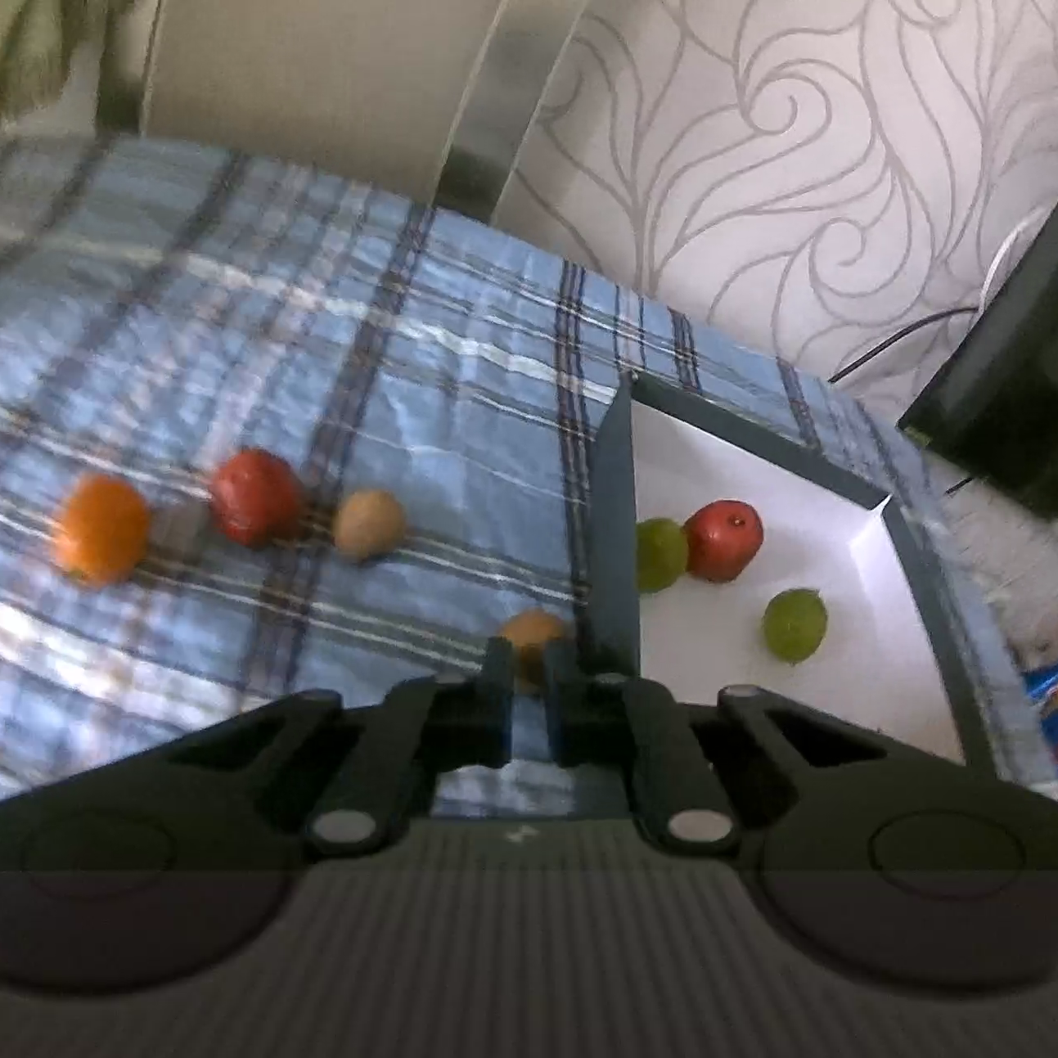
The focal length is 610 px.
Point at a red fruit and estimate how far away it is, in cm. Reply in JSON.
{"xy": [725, 533], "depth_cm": 23.2}
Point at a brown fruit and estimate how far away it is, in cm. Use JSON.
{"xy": [371, 519], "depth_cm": 19.2}
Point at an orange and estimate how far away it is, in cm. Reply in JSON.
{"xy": [102, 526], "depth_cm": 14.5}
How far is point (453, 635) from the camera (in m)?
0.193
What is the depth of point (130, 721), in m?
0.133
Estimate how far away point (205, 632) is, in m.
0.160
